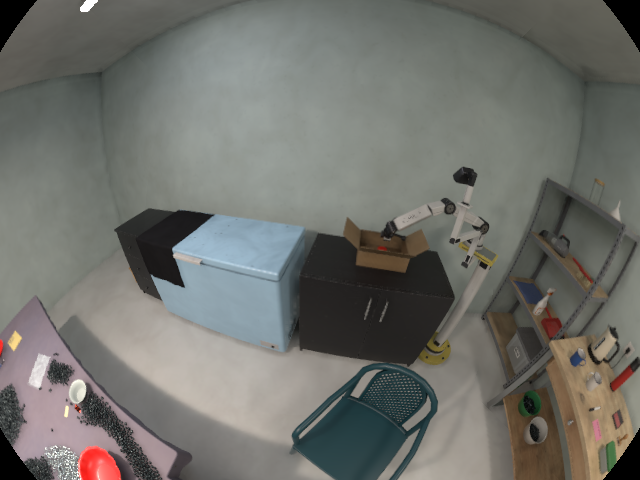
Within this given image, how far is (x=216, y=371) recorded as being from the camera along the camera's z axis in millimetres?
1367

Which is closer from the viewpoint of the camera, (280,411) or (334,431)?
(334,431)

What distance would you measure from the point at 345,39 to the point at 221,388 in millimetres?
2605

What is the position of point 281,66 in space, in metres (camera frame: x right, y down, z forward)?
(-0.279, -1.259, 1.266)

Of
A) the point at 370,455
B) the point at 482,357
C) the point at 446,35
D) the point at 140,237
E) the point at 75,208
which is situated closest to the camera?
the point at 370,455

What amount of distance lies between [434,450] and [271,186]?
2.352 meters

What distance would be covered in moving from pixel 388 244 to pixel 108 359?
8.473 feet

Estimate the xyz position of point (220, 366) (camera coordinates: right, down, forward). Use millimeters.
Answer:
(-765, 972, 1412)

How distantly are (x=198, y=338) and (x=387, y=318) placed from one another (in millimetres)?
1535

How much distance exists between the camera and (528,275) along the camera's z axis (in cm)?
161.7

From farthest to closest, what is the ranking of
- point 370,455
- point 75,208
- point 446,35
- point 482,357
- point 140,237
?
point 75,208
point 482,357
point 140,237
point 446,35
point 370,455

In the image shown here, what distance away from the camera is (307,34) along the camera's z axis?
1.108 meters

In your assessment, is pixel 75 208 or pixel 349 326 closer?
pixel 349 326

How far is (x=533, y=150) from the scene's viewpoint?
3.623ft

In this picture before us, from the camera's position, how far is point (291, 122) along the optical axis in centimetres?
147.7

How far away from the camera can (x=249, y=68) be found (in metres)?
1.298

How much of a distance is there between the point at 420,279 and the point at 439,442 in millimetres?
1206

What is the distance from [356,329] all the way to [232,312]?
0.855m

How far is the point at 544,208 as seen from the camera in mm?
1279

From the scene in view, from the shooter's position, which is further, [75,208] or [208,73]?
[75,208]

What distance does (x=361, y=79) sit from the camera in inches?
48.43

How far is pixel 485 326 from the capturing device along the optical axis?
71.09 inches

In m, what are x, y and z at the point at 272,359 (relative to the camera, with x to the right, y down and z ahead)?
(-0.368, 0.926, 1.539)
